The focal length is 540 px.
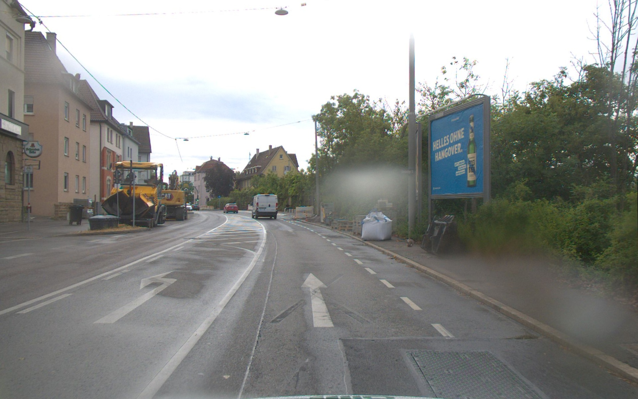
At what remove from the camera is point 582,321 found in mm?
6616

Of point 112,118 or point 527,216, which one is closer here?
point 527,216

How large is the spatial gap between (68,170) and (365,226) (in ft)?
107

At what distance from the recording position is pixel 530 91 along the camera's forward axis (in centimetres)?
1848

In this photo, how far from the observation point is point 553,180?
17.0 meters

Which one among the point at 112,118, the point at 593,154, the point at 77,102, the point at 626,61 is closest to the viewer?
the point at 626,61

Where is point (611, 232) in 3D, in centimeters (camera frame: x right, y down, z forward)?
(495, 59, 925)

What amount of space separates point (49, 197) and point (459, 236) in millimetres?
37120

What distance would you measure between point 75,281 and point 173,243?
9352 millimetres

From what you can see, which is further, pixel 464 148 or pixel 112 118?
pixel 112 118

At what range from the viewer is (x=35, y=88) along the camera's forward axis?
136 feet

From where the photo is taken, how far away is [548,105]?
690 inches

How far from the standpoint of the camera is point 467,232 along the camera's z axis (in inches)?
612

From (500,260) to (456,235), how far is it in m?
1.70

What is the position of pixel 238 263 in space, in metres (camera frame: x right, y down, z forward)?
(-2.08, 1.57, 13.06)

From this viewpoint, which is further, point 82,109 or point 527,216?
point 82,109

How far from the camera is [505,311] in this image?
7571 mm

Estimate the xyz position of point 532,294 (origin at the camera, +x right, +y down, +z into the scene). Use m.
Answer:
(3.27, 1.47, 8.44)

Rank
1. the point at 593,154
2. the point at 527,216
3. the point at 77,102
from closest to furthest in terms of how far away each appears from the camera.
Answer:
1. the point at 527,216
2. the point at 593,154
3. the point at 77,102

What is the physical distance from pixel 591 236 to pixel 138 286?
334 inches

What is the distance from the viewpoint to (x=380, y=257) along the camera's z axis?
1534 centimetres

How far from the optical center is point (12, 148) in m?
32.3

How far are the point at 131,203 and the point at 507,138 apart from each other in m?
22.3
